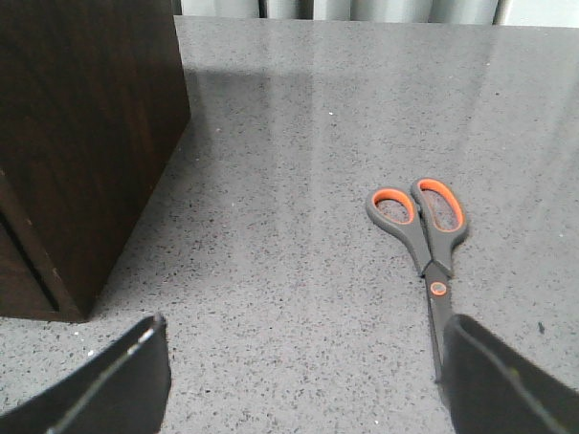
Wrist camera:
Q: lateral offset of the dark wooden block @ 94,105 from the end effector's fingertips.
=> 0.131 m to the left
Along the direction of approach, how far does the dark wooden block @ 94,105 lie ahead of the tips?
=> Roughly 0.201 m
